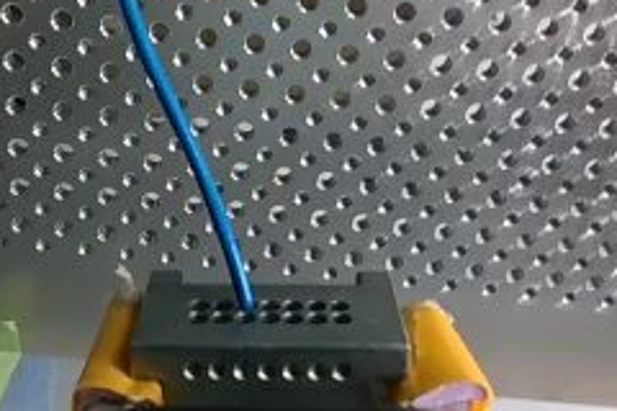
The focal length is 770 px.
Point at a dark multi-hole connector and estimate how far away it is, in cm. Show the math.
Pixel: (268, 324)
Opposite edges: (132, 337), (405, 340)
Apparent size = sqrt((405 - 132)**2 + (340 - 337)**2) = 273 px
Actual size ~ 4.2 cm
Depth = focal length * actual size / apparent size = 770 * 4.2 / 273 = 11.8 cm
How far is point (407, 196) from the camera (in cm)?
36.2
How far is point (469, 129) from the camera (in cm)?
34.6
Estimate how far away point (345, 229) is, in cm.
37.0
